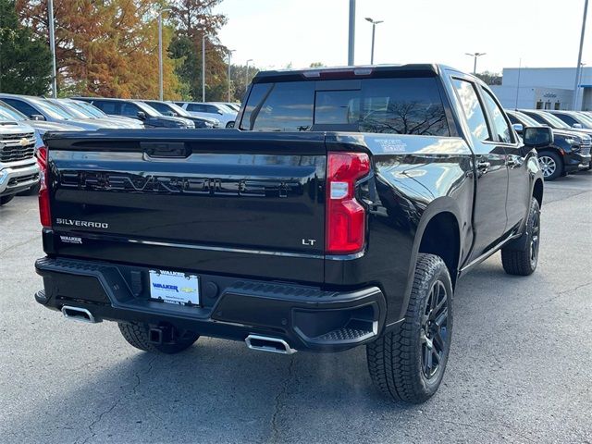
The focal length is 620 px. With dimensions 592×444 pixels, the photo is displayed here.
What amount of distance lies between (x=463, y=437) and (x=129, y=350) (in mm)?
2344

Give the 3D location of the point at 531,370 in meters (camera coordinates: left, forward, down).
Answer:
(-1.53, 3.99, 0.96)

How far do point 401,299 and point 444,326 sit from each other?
781 millimetres

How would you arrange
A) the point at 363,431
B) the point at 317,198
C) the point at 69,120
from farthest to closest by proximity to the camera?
the point at 69,120, the point at 363,431, the point at 317,198

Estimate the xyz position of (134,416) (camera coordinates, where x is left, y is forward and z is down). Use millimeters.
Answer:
(886, 3379, 1068)

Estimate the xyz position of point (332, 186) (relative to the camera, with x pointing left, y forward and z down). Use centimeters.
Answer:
(-16, 271, -16)

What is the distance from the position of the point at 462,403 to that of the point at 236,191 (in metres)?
1.84

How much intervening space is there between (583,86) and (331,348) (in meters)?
68.0

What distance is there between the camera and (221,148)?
291cm

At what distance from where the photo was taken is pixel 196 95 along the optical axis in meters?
65.1

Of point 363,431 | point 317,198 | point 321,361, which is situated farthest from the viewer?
point 321,361

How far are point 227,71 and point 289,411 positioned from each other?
6444 cm

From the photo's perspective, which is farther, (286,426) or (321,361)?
(321,361)

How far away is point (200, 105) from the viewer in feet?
93.2

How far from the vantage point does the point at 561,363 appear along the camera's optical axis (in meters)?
4.12

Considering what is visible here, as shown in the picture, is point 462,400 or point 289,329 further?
point 462,400

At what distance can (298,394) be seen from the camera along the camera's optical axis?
365 centimetres

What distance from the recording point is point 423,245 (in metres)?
3.83

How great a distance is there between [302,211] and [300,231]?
0.09 metres

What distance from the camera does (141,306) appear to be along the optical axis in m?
3.15

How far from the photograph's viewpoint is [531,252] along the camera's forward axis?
6.23m

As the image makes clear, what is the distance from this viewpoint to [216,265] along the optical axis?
3.00 metres
